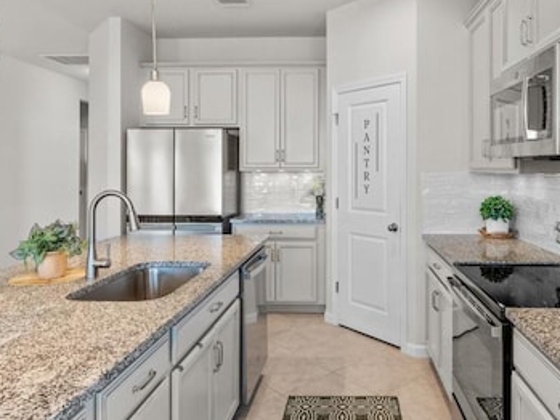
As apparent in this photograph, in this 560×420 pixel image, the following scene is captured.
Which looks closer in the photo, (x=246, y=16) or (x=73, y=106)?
(x=246, y=16)

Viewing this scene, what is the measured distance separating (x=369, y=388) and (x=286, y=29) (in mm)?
3309

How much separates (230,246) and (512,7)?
1.93m

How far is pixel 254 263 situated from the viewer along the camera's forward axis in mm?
2755

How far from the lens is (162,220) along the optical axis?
4486mm

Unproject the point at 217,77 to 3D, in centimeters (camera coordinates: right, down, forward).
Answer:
(-59, -131, 466)

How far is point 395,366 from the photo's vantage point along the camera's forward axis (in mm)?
3244

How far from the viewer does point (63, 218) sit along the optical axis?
7.50m

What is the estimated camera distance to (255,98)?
4.61 m

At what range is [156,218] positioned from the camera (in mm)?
4488

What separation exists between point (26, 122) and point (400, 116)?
513 centimetres

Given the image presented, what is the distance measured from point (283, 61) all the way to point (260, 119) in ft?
1.97

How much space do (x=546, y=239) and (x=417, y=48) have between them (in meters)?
1.57

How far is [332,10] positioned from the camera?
390 cm

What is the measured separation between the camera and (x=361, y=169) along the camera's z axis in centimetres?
373

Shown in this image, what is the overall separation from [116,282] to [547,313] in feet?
5.72

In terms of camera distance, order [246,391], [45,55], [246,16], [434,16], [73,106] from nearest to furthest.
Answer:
[246,391] < [434,16] < [246,16] < [45,55] < [73,106]

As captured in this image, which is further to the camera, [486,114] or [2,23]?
[2,23]

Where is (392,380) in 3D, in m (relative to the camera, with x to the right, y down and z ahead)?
(0.73, 1.07, 3.04)

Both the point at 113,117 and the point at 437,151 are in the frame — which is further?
the point at 113,117

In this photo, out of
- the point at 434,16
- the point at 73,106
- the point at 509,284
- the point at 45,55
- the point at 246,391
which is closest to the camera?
the point at 509,284

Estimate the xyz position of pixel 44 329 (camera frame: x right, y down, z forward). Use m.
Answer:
(-0.64, 0.32, 1.44)

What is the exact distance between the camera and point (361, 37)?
144 inches
